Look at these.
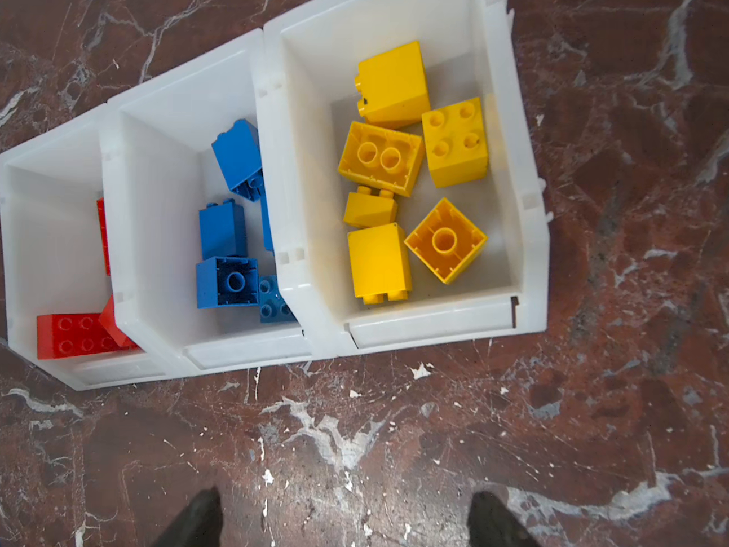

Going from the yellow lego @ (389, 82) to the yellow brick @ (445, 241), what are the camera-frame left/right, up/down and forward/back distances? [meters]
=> Right by 0.03 m; down by 0.09 m; back by 0.02 m.
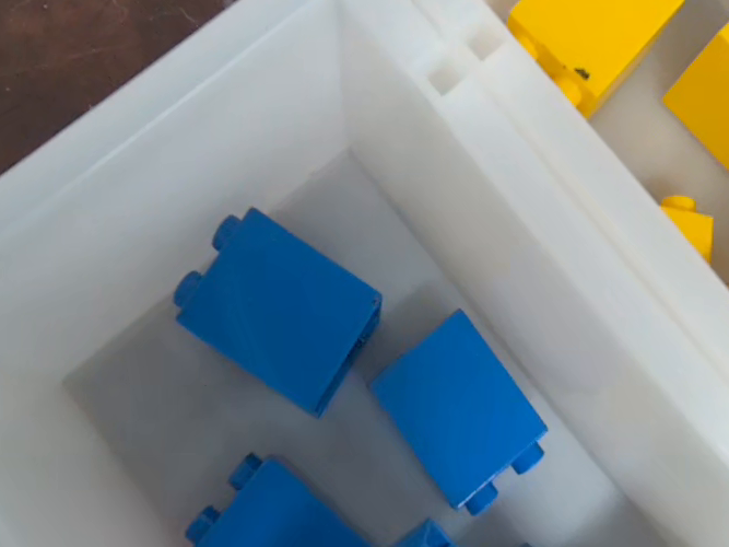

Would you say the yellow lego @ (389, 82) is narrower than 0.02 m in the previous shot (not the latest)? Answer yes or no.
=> No.
